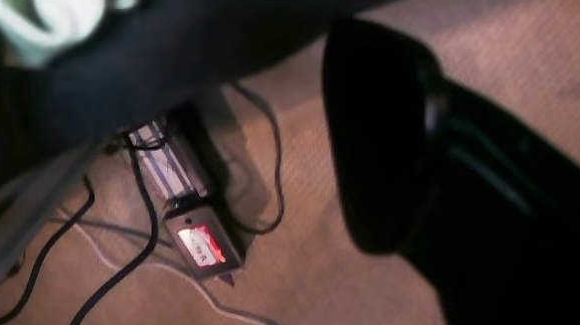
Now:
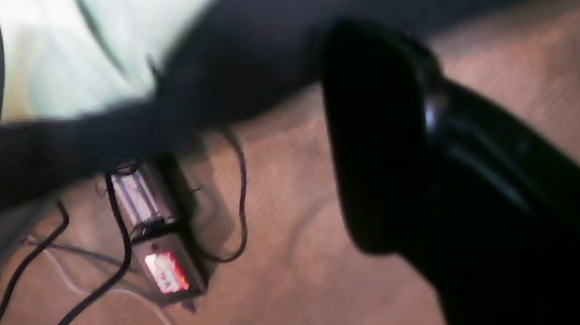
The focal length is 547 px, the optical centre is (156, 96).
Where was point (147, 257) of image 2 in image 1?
[181, 232]
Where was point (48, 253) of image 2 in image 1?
[79, 229]
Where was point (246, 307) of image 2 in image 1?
[286, 279]
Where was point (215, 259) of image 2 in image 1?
[251, 231]
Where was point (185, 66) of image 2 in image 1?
[178, 0]
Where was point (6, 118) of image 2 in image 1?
out of view
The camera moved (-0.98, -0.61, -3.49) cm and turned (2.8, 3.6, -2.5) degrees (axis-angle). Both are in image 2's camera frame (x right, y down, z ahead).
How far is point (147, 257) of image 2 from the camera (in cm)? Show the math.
Match in image 1: (181, 232)
Lens distortion: small
Corrected for the turn = (181, 232) rotated by (-2.8, -3.6, 2.5) degrees = (140, 261)
Parallax in x = 140 - 147 = -7 px, too small to triangulate
Depth by eye ≈ 95.0 cm
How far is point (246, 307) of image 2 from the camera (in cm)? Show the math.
Match in image 1: (286, 279)
Lens distortion: small
Corrected for the turn = (286, 279) rotated by (-2.8, -3.6, 2.5) degrees = (243, 312)
Parallax in y = 312 - 307 = 5 px, too small to triangulate
Depth by eye ≈ 103.6 cm
